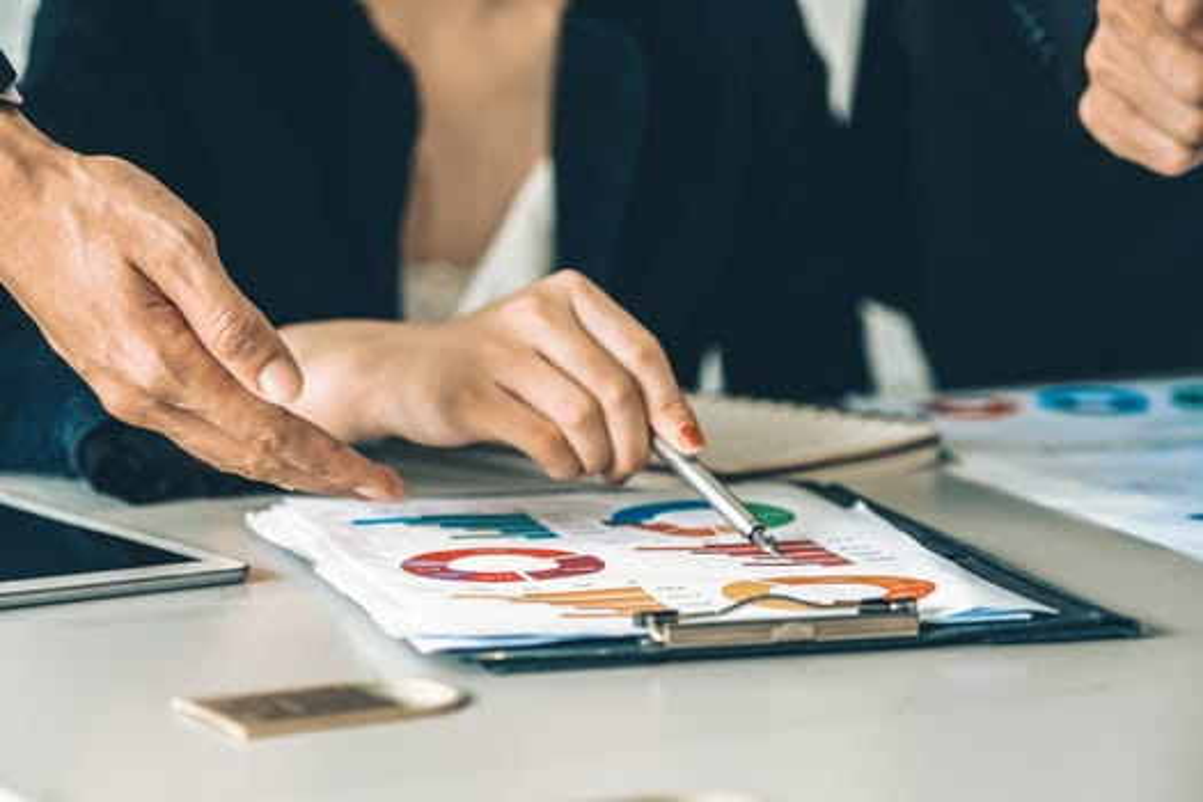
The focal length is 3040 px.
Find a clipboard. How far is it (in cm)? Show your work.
Location: (826, 626)
Edges: (447, 654), (1128, 619)
Size in the image = √((1128 - 447)² + (654 - 619)²) = 682 px
True size ≈ 21.6 cm
Depth = focal length · true size / size in the image = 3040 · 21.6 / 682 = 96.3 cm
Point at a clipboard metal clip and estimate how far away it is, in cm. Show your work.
Location: (782, 628)
Edges: (638, 626), (917, 617)
Size in the image = √((917 - 638)² + (626 - 617)²) = 279 px
True size ≈ 8.8 cm
Depth = focal length · true size / size in the image = 3040 · 8.8 / 279 = 95.9 cm
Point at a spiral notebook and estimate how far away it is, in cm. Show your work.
Location: (810, 438)
Edges: (702, 427), (938, 447)
Size in the image = √((938 - 702)² + (447 - 427)²) = 237 px
True size ≈ 10.3 cm
Depth = focal length · true size / size in the image = 3040 · 10.3 / 237 = 132.1 cm
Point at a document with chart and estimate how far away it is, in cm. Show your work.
Location: (608, 560)
Edges: (250, 525), (1048, 608)
Size in the image = √((1048 - 250)² + (608 - 525)²) = 802 px
True size ≈ 27.7 cm
Depth = focal length · true size / size in the image = 3040 · 27.7 / 802 = 105.0 cm
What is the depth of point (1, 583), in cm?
102.2
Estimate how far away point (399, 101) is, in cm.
165.4
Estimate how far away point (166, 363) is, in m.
1.080
